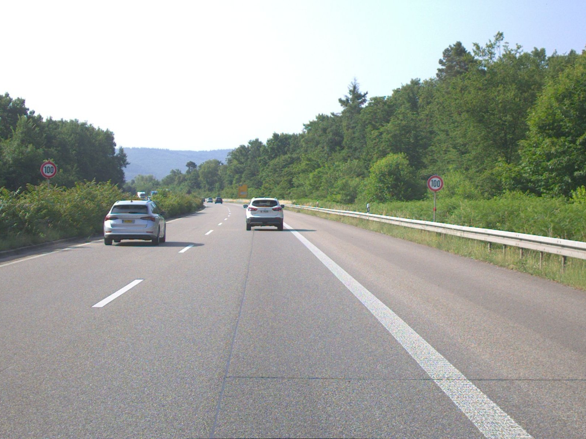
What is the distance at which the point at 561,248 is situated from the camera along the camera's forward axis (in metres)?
25.5

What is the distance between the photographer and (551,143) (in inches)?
2179

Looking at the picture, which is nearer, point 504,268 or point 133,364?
point 133,364

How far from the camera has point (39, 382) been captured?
1030 cm

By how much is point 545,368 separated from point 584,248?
40.8ft

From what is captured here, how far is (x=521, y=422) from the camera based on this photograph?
8794 mm

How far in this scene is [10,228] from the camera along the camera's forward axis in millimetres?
35165

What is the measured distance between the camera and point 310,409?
9.27m

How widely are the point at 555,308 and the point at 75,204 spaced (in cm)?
3165

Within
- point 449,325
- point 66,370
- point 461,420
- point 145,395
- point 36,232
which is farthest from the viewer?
point 36,232

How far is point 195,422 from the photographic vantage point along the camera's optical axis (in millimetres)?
8657

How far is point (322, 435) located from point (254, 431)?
45cm

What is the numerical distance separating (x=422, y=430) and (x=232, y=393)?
1.99 m

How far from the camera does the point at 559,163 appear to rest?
54046 millimetres

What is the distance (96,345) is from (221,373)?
8.05 ft

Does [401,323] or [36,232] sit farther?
[36,232]

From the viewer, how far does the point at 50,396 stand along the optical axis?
971cm

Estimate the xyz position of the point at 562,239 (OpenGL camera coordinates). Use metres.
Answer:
(5.41, -0.40, -25.31)

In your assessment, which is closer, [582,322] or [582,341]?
[582,341]

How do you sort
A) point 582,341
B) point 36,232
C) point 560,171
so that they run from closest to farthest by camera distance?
1. point 582,341
2. point 36,232
3. point 560,171

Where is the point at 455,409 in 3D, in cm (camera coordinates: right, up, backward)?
(119, -139, -927)

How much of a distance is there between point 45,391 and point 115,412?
1.24m

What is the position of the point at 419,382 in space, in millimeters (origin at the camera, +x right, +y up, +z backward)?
(1072, -1370, -10606)
